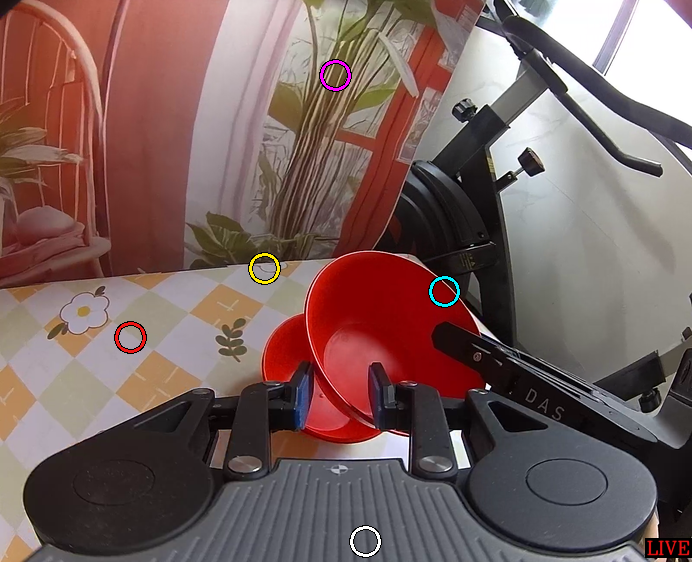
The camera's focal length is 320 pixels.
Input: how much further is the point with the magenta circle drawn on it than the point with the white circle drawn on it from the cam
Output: approx. 12.4 inches
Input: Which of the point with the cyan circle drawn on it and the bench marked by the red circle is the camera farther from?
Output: the bench marked by the red circle
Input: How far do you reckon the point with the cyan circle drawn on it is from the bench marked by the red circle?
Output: approx. 10.5 inches
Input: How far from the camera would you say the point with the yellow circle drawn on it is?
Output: approx. 15.0 inches
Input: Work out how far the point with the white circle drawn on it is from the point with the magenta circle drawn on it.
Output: approx. 17.8 inches
